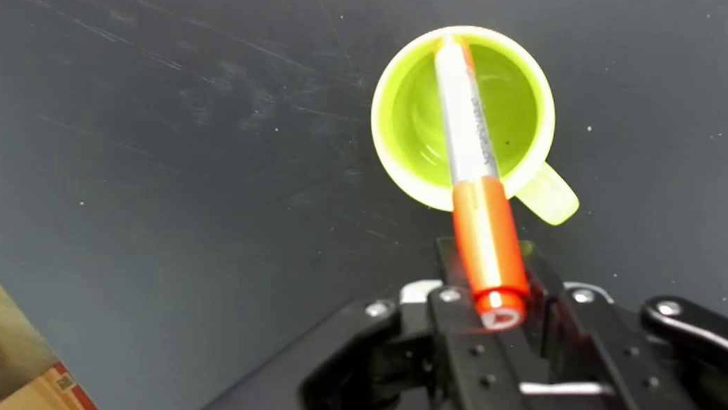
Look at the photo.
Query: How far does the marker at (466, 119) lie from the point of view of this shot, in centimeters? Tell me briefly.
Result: Maybe 18.3 cm.
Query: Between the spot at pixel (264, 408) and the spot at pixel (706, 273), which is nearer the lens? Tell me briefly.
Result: the spot at pixel (264, 408)
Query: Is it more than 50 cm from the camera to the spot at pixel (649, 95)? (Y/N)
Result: N
